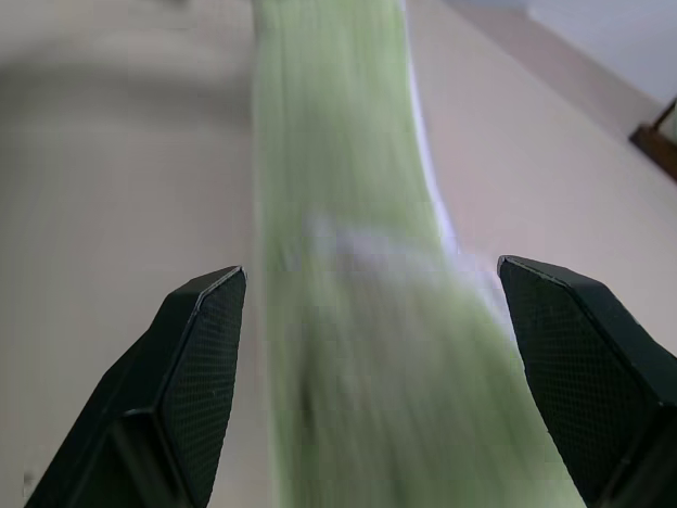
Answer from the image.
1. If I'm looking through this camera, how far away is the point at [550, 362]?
Approximately 8.1cm.
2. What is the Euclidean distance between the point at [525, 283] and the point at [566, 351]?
2.0cm or so.
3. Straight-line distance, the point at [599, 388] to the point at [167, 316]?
The distance is about 7.0cm.
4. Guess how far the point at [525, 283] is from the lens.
Maybe 9.2cm.
